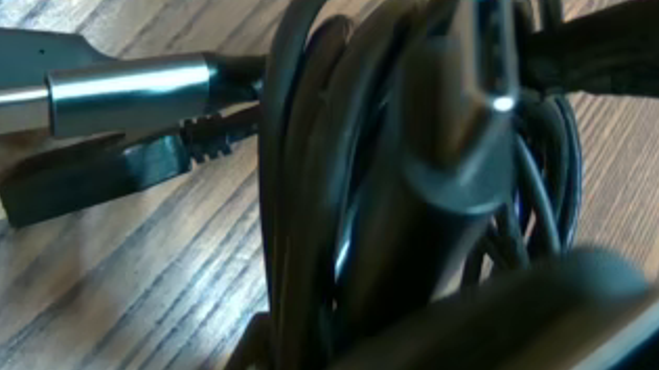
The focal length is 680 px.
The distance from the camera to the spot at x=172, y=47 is 137 mm.
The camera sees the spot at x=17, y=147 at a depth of 121 mm.
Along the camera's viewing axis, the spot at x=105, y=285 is 132 mm out.
